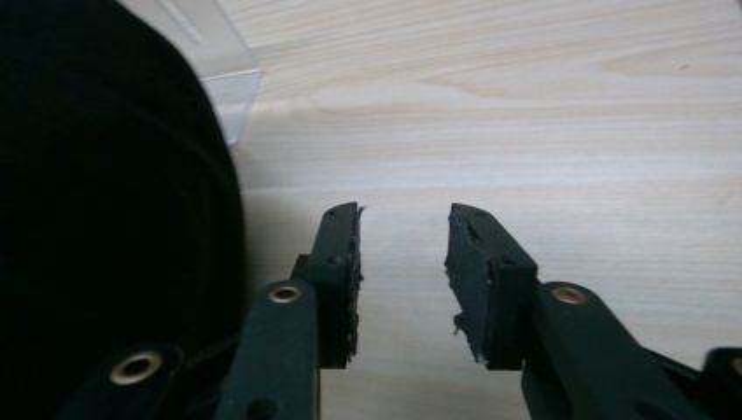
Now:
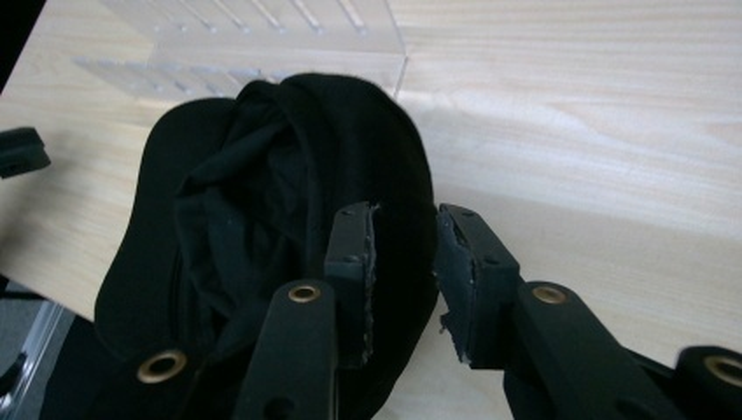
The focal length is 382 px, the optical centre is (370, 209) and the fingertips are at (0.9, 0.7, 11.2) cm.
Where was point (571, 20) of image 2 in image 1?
[431, 3]
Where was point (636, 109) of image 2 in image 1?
[517, 65]
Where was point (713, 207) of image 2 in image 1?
[639, 147]
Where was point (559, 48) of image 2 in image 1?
[422, 29]
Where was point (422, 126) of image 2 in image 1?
[278, 134]
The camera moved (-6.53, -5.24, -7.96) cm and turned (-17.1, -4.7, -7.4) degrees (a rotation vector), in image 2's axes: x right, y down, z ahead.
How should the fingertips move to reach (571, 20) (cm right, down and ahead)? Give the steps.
Match in image 1: (431, 3)
Lens distortion: small
With the camera's turn undone = (431, 3) rotated by (17.1, 4.7, 7.4) degrees = (526, -170)
Parallax in y = -170 - 20 = -190 px
Pixels from centre = -170 - 209 = -379 px
Depth = (focal length · move down - pixels from centre · move ahead) / parallax = (382 · (-5.24) - (-379) · (-7.96)) / (-190) = (-2001.68 - 3016.84) / (-190) = -5018.52 / (-190) = 26.4 cm
Right of the camera ≈ 14.1 cm
Down from the camera ≈ -13.3 cm
Offset = (right, down, depth) - fingertips = (14.1, -13.3, 26.4) - (0.9, 0.7, 11.2) = (13.2, -14.0, 15.2) cm
Between the fingers? no
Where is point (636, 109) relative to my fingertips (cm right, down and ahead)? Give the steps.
Match in image 1: (517, 65)
Lens distortion: small
With the camera's turn undone = (517, 65) rotated by (17.1, 4.7, 7.4) degrees = (615, -68)
Parallax in y = -68 - 109 = -177 px
Pixels from centre = -68 - 209 = -277 px
Depth = (focal length · move down - pixels from centre · move ahead) / parallax = (382 · (-5.24) - (-277) · (-7.96)) / (-177) = (-2001.68 - 2204.92) / (-177) = -4206.6 / (-177) = 23.8 cm
Right of the camera ≈ 16.8 cm
Down from the camera ≈ -6.3 cm
Offset = (right, down, depth) - fingertips = (16.8, -6.3, 23.8) - (0.9, 0.7, 11.2) = (15.9, -7.0, 12.6) cm
Between the fingers? no
